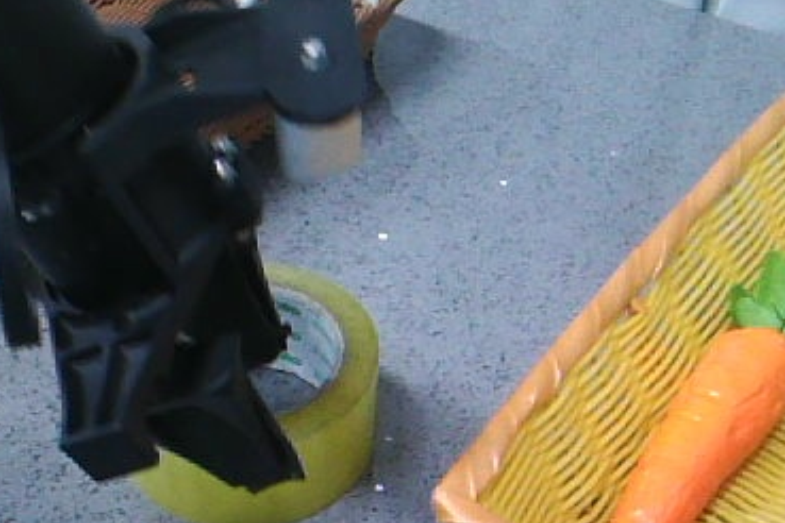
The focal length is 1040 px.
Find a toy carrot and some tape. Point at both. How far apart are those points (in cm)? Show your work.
Toy carrot: pixel (730, 405), depth ≈ 40.8 cm
Tape: pixel (332, 345), depth ≈ 43.3 cm
Gap in the image plane ≈ 15.6 cm
Depth gap = 43.3 - 40.8 = 2.5 cm
Distance = √(gap in the image plane² + depth gap²) = √(15.6² + 2.5²) = 15.8 cm
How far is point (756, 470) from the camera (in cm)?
42.5
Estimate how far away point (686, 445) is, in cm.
39.8
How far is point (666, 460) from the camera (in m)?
0.395
